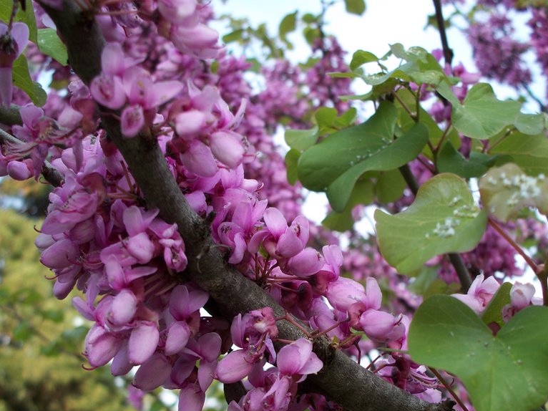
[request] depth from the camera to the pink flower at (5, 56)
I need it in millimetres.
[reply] About 232 mm.
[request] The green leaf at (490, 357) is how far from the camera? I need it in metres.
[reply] About 0.225 m.
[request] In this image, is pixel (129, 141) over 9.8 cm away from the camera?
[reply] Yes.
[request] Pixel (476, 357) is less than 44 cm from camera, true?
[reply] Yes.
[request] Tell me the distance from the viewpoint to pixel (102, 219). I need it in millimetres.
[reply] About 245 mm.
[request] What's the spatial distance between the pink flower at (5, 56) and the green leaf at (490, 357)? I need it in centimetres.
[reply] About 17.5 cm.
